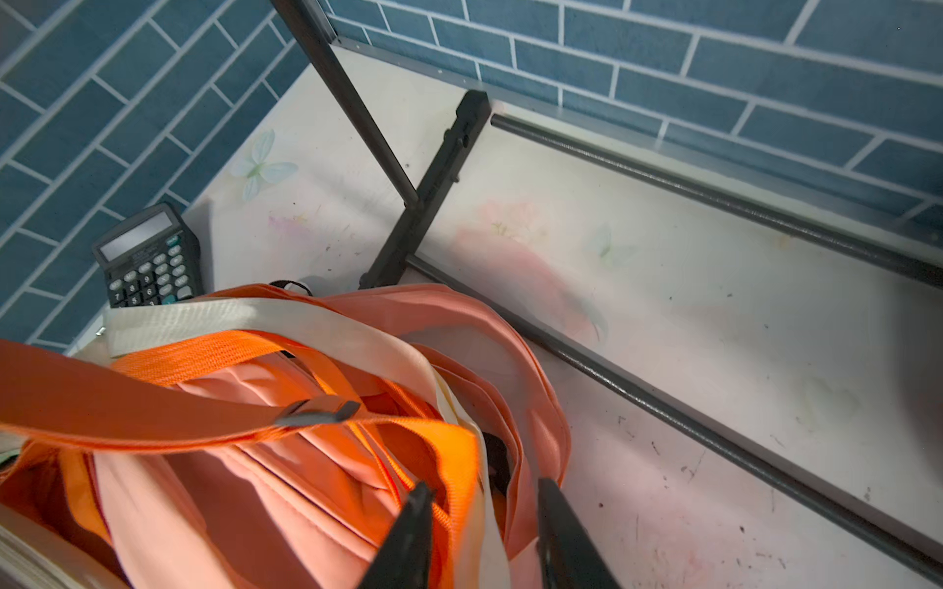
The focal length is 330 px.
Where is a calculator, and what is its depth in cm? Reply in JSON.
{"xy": [149, 252], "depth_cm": 41.6}
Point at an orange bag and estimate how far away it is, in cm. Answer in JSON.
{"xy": [162, 469], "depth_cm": 18.2}
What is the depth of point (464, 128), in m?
0.380
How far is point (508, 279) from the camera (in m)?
0.332
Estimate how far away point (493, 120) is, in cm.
39.8
